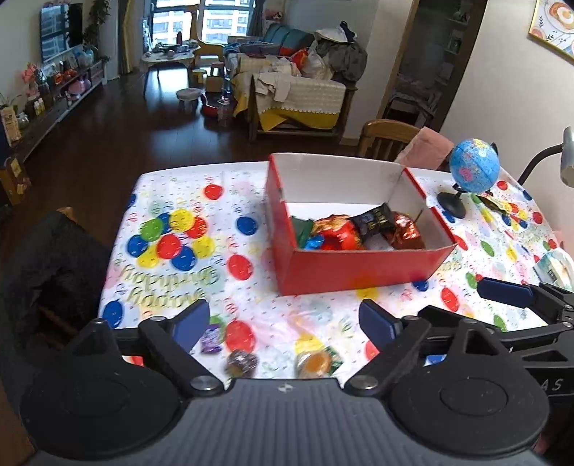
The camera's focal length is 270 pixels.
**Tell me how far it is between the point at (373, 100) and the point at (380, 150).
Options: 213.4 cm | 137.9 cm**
137.9 cm

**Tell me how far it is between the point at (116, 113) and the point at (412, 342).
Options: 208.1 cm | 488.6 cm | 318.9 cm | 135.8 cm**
318.9 cm

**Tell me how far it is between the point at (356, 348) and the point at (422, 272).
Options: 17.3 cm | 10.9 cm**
17.3 cm

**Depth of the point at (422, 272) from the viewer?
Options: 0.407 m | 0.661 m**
0.407 m

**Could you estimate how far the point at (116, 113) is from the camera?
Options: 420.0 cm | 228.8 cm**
228.8 cm

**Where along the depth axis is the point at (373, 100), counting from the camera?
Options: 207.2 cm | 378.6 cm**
207.2 cm

